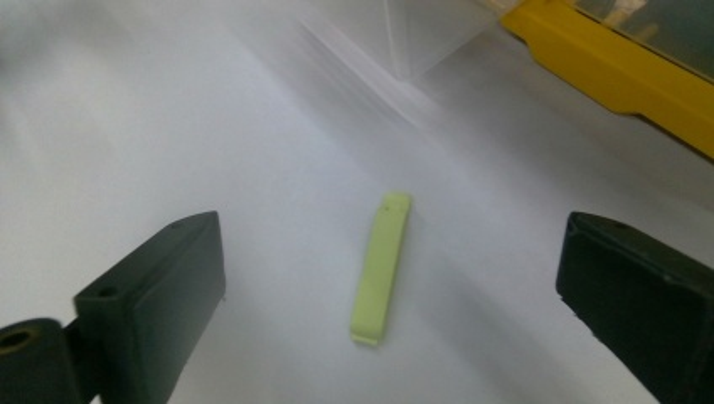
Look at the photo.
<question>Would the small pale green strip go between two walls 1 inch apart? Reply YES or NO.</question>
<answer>YES</answer>
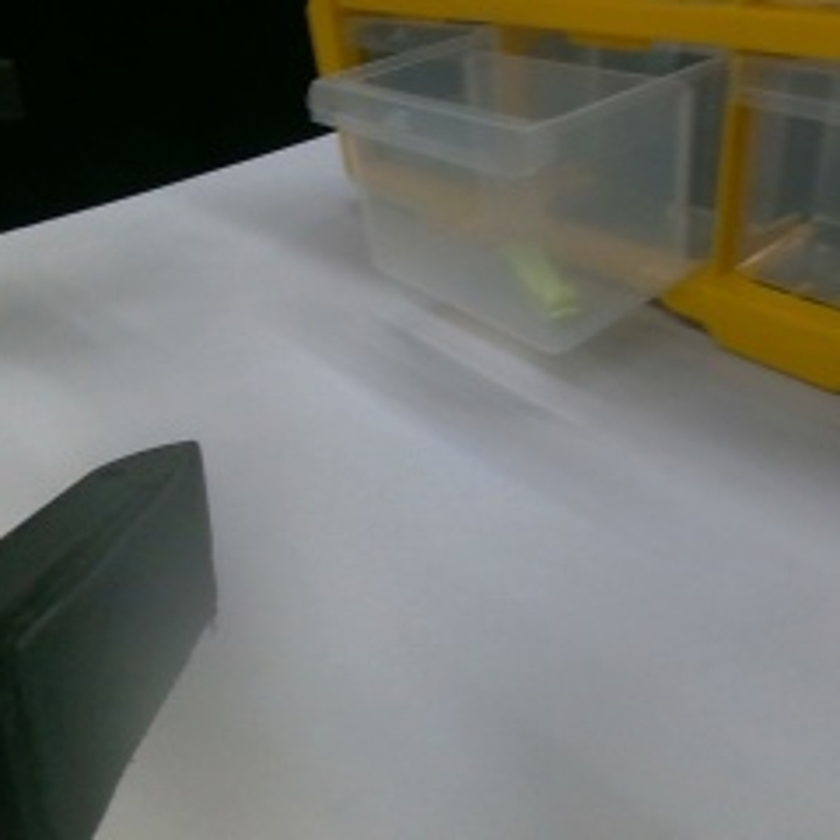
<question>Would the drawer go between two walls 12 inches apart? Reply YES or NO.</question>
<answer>YES</answer>
